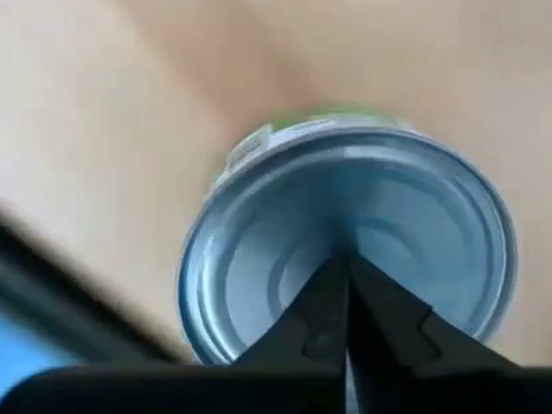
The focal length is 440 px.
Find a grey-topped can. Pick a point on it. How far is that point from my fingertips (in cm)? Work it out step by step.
Where the fingertips would meet: at (351, 274), depth ≈ 10.9 cm
Grey-topped can: at (338, 181), depth ≈ 10.5 cm
Forward = object depth − fingertip depth = 10.5 − 10.9 = -0.4 cm
Right of the fingertips ≈ -0.4 cm
Down from the fingertips ≈ -2.3 cm
Distance = √(forward² + right² + down²) = √((-0.4)² + (-0.4)² + (-2.3)²) = 2.4 cm
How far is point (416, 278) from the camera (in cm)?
11.9
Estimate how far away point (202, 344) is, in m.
0.119
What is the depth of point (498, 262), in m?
0.123
